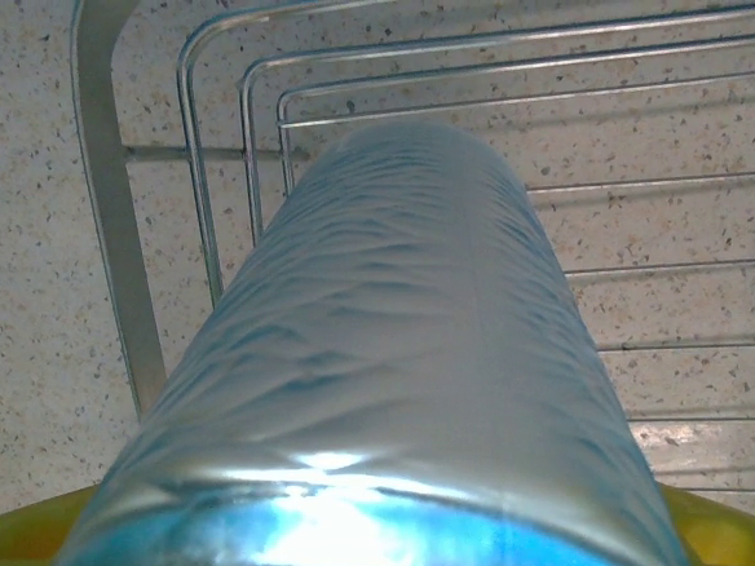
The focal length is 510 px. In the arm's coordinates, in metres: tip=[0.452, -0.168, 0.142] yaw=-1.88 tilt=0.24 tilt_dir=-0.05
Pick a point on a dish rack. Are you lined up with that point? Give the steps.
Dish rack: pixel (497, 78)
Going straight down, the gripper lands at: (396, 317)
Error right in the picture ≈ 0.037 m
Error up in the picture ≈ 0.094 m
Picture right, in the arm's axes = (cos(yaw), sin(yaw)) = (cos(-1.88), sin(-1.88)) = (-0.304, -0.953)
Picture up, in the arm's axes = (-sin(yaw), cos(yaw)) = (0.953, -0.304)
Move = error right * picture right + error up * picture up = 0.037 * (-0.304, -0.953) + 0.094 * (0.953, -0.304) = (0.078, -0.064) m
Goal = tip + move = (0.452, -0.168) + (0.078, -0.064) = (0.530, -0.232) m
Length of the move = sqrt(0.078^2 + (-0.064)^2) = 0.101 m
Lined up (within 0.02 m)? 0.101 >= 0.02, so no
